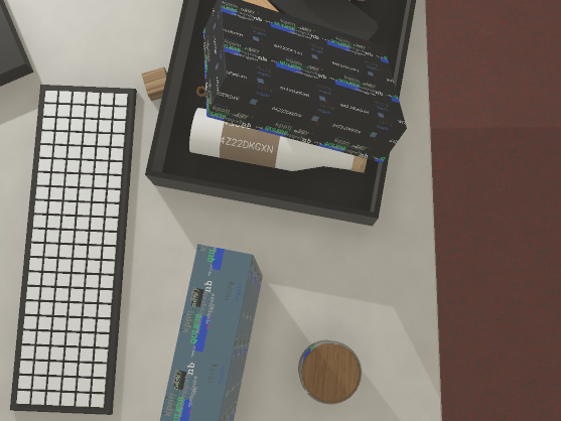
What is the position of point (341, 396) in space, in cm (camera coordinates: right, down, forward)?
(7.0, 21.2, 94.7)

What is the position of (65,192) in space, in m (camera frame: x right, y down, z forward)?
(-0.286, -0.024, 1.109)

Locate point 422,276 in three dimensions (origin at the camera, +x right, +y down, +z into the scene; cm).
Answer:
(19.0, 8.8, 110.5)

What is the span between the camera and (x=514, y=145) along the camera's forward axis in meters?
1.87

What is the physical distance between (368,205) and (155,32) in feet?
1.25

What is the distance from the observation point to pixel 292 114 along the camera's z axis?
36.19 inches

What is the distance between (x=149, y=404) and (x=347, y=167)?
0.40 meters

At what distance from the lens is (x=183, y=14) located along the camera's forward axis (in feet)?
3.56

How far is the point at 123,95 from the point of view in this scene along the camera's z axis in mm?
1128

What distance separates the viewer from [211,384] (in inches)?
31.18

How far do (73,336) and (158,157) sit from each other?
0.844ft

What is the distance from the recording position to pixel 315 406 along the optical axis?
1.08 m

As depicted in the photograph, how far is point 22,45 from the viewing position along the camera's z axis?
1.16 meters

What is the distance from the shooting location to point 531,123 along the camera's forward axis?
1.88 m

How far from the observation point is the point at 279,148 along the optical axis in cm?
107.0
